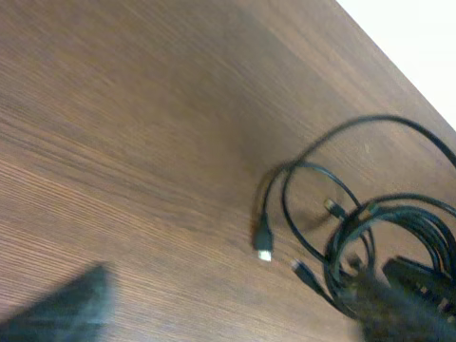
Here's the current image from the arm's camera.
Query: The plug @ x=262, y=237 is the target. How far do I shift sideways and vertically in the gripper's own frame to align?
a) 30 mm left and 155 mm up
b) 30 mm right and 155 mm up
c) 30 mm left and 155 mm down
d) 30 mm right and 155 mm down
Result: d
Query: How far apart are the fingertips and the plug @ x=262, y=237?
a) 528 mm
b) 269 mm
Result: b
